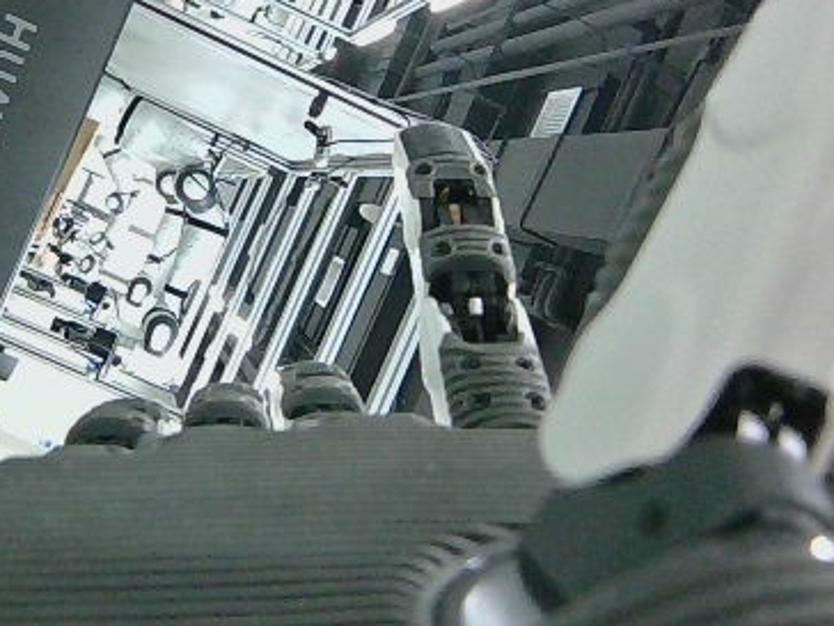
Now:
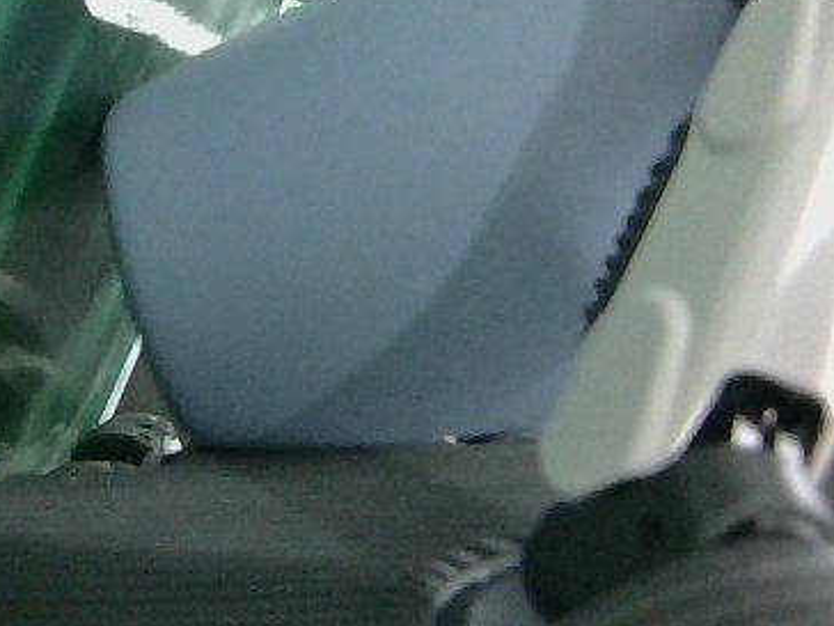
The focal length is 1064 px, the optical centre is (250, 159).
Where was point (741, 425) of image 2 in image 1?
on the gripper
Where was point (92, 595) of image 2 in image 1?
on the gripper
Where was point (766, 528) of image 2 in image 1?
on the gripper
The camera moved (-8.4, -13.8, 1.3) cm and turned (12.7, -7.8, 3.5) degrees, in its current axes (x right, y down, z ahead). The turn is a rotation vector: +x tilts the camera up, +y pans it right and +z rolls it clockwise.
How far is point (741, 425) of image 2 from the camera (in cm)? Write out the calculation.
Same point in image 1: it moves with the camera, so can't triangulate
Estimated depth ≈ 7.0 cm
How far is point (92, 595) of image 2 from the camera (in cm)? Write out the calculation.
Same point in image 1: it moves with the camera, so can't triangulate
Estimated depth ≈ 8.0 cm
